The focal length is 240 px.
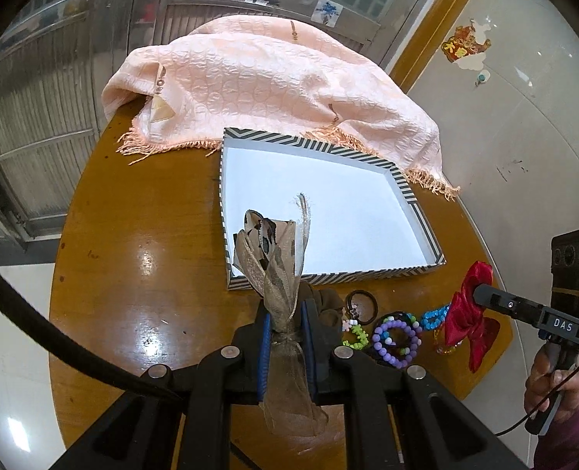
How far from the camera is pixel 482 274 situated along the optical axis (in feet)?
0.499

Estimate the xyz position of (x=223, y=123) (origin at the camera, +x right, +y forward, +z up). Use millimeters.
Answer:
(-113, 369, 193)

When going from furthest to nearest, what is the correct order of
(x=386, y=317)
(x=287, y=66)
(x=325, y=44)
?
(x=325, y=44), (x=287, y=66), (x=386, y=317)

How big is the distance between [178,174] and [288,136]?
0.172 m

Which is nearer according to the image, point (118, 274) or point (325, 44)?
point (118, 274)

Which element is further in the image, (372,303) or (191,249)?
(372,303)

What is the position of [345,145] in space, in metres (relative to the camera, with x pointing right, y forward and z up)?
(0.115, 0.455, 0.185)

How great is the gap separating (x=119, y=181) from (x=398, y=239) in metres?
0.423

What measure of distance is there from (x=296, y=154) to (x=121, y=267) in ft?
0.993

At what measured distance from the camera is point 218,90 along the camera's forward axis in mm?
338

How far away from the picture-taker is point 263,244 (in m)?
0.109

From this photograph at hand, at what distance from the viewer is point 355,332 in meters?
0.241

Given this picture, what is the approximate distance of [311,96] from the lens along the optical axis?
1.371 ft

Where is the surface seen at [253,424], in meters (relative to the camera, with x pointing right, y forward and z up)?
(-0.033, 0.162, -0.171)

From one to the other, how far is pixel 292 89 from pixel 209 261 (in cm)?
32.4

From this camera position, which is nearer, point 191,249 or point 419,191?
point 191,249

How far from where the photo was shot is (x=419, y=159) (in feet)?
1.621

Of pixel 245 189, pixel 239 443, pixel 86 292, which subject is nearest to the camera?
pixel 239 443

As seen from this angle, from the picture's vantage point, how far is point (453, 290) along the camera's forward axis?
34.9 cm

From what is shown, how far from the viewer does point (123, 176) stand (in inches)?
9.97

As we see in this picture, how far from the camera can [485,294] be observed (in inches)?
5.76

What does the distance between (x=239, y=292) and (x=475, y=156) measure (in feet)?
2.333

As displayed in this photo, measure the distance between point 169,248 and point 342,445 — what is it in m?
0.278
